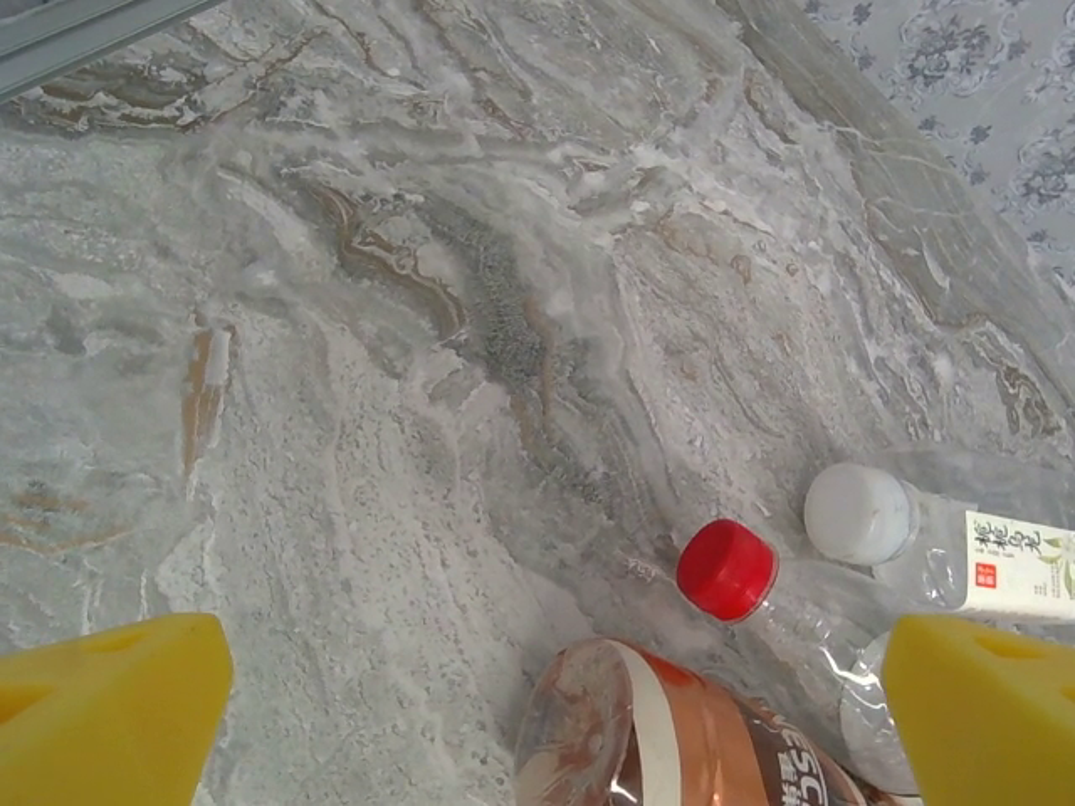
What's the distance from my viewpoint to the copper-brown bottle, in cm? Just the number. 16.8
How broad is the red cap at (728, 568), in cm? Just the number. 3.1
Now determine: the red cap at (728, 568) or the white cap at (855, 512), which is farther from the camera? white cap
